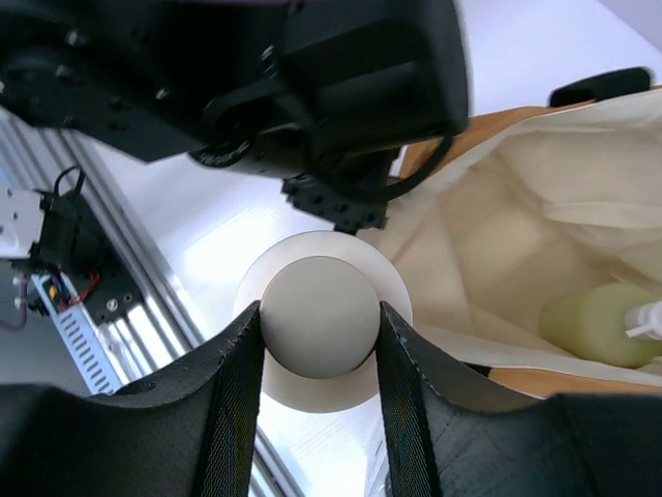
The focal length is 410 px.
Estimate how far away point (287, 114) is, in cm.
14.8
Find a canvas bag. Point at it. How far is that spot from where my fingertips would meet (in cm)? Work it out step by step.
Where the fingertips would meet: at (320, 307), depth ≈ 14.9 cm
Canvas bag: at (541, 197), depth ≈ 38.9 cm
Ahead = object depth − fingertip depth = 38.9 − 14.9 = 24.0 cm
Right of the fingertips ≈ 20.7 cm
Down from the fingertips ≈ -7.3 cm
Distance = √(ahead² + right² + down²) = √(24.0² + 20.7² + (-7.3)²) = 32.5 cm
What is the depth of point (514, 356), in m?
0.26
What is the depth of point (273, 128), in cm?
15.7
